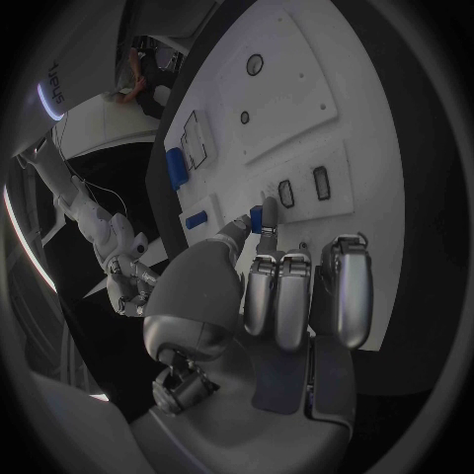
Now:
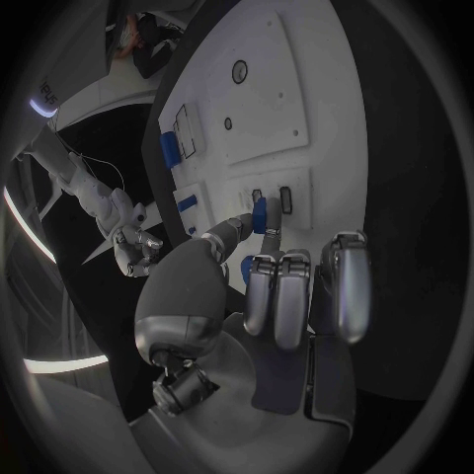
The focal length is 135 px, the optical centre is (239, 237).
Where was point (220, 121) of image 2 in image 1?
[235, 118]
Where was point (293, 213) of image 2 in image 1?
[332, 197]
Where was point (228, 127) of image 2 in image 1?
[245, 121]
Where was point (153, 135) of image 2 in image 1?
[158, 159]
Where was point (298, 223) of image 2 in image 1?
[339, 208]
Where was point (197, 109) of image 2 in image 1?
[206, 116]
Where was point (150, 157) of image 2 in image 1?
[154, 186]
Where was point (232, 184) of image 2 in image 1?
[252, 183]
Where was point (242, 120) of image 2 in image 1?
[261, 109]
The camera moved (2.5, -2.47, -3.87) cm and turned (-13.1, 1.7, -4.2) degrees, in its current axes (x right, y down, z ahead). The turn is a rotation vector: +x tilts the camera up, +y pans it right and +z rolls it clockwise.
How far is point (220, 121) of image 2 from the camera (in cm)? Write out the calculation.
In image 1: (235, 118)
Lens distortion: too large to triangulate
Estimated depth ≈ 14.5 cm
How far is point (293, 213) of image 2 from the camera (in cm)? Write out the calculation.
In image 1: (332, 197)
Lens distortion: too large to triangulate
Estimated depth ≈ 13.3 cm
